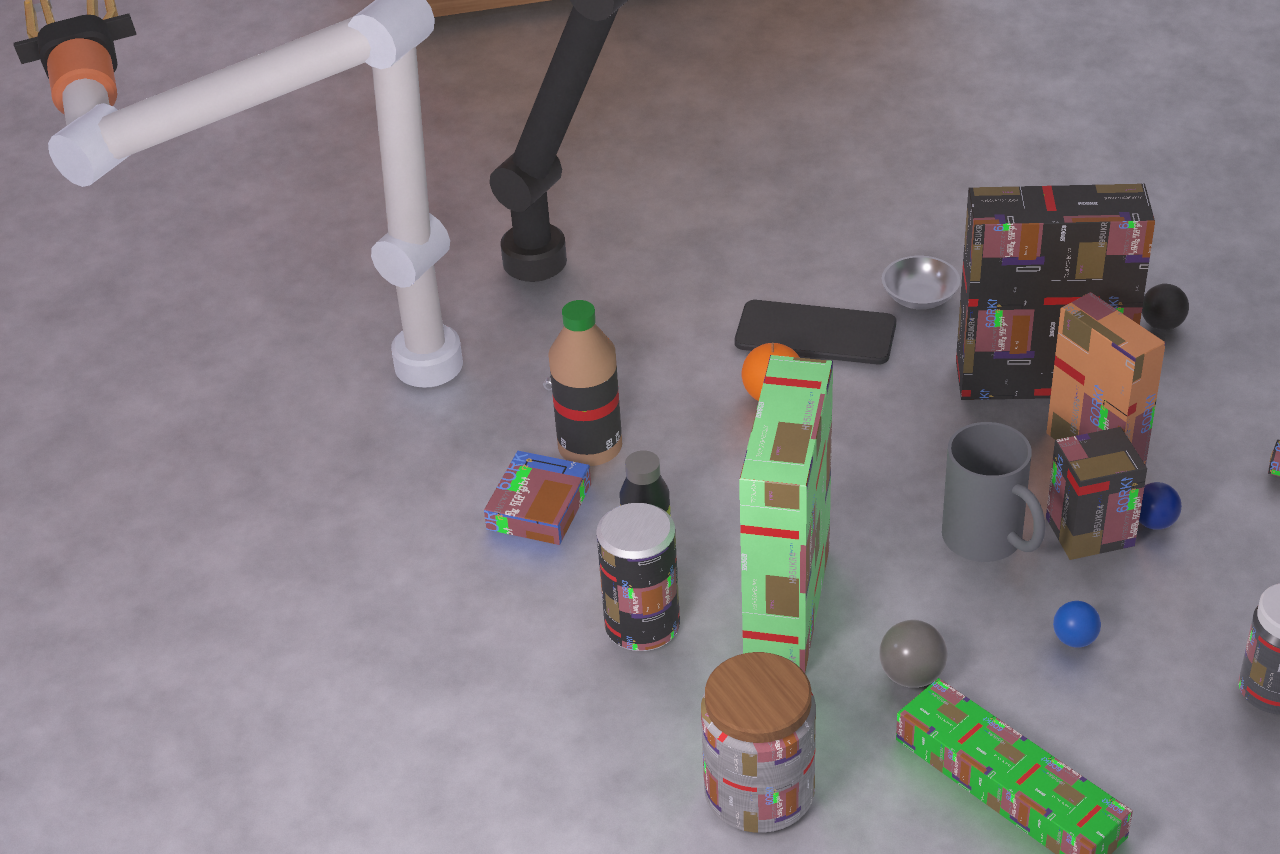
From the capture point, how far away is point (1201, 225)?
2164mm

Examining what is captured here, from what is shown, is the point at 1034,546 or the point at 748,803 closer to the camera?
the point at 748,803

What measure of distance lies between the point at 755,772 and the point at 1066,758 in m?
0.276

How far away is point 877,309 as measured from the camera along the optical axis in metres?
2.084

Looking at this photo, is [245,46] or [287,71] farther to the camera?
[245,46]

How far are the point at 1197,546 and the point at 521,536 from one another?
610 mm

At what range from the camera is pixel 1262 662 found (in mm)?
1630

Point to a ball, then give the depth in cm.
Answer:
[1159,506], 180.0 cm

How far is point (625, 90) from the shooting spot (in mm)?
2417

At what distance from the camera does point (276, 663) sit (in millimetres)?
1760

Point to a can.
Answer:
(639, 576)

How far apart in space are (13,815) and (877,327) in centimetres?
94.8

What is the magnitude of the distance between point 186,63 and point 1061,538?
50.98 inches

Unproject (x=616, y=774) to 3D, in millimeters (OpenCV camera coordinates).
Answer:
(-19, 284, 1651)

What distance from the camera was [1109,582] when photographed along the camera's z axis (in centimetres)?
178.3

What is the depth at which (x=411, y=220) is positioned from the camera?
190.0cm

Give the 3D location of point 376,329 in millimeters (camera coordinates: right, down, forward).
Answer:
(-274, -101, 2099)

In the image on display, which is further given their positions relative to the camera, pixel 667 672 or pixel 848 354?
pixel 848 354

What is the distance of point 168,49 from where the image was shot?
2539 millimetres
